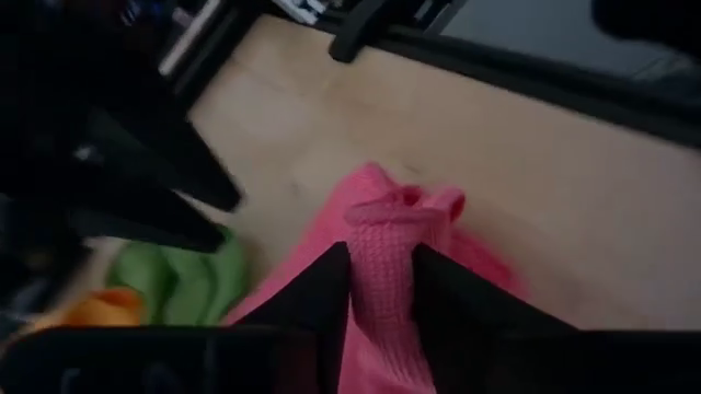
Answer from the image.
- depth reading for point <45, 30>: 11 centimetres.
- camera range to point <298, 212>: 22 centimetres.
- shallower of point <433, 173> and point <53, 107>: Point <53, 107>.
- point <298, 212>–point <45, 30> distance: 14 centimetres.
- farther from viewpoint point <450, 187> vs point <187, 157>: Point <450, 187>.
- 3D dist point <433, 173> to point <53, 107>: 15 centimetres.
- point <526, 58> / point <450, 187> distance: 7 centimetres.
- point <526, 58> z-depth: 17 centimetres.
